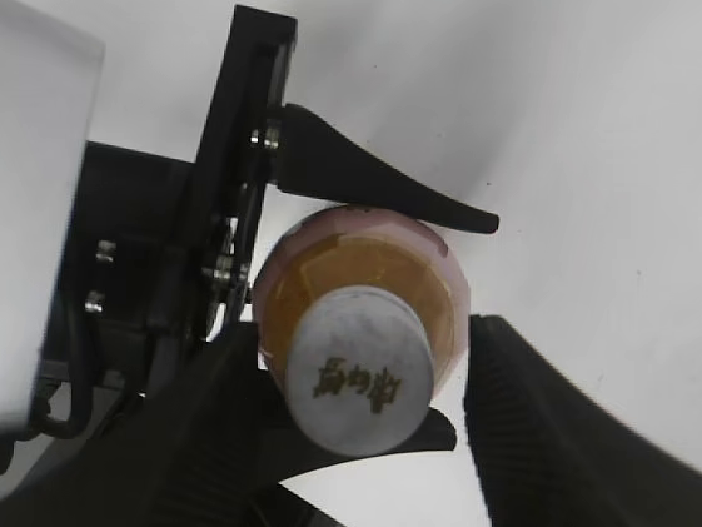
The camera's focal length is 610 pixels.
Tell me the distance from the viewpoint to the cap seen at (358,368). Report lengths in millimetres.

118 mm.

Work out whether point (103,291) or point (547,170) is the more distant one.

Point (547,170).

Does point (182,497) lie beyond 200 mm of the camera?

No.

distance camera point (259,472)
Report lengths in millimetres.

176 mm.

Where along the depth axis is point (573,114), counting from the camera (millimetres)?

314 mm.

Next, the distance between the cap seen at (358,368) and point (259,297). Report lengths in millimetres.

61 mm.

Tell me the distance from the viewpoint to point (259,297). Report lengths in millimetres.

172 mm.

